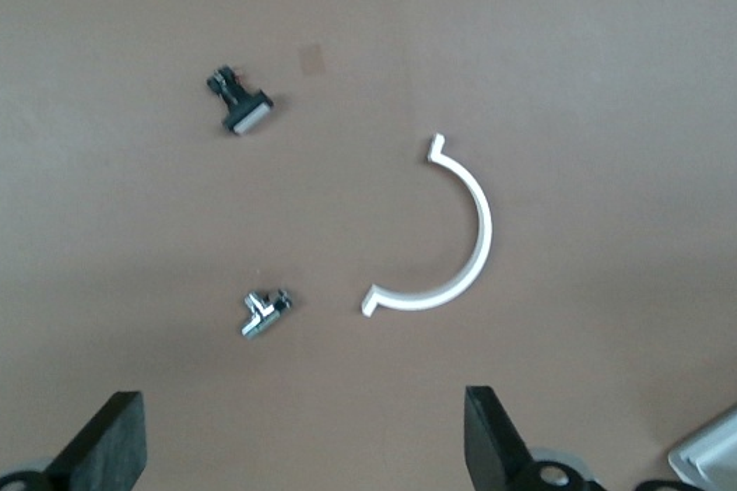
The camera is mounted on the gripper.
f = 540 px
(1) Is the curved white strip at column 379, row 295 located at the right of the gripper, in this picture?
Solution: Yes
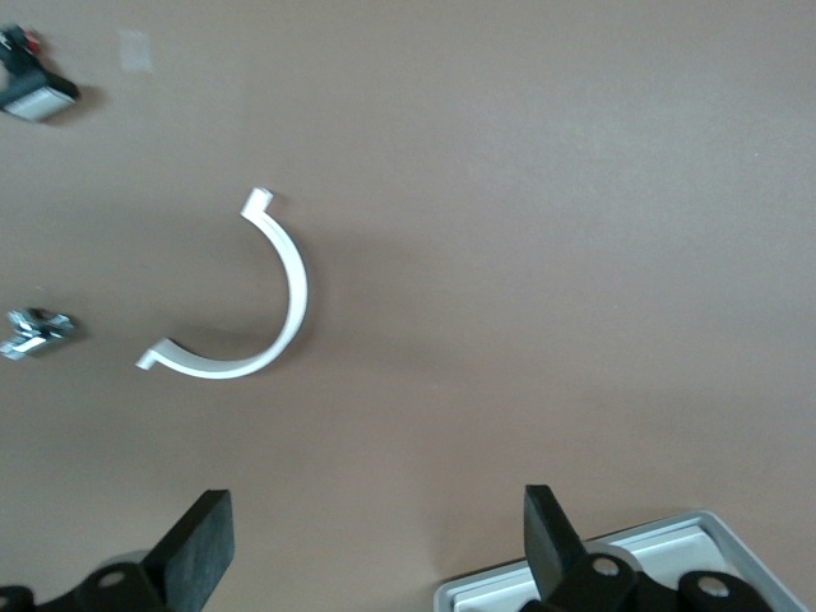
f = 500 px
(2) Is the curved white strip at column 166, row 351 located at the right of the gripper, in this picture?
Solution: No
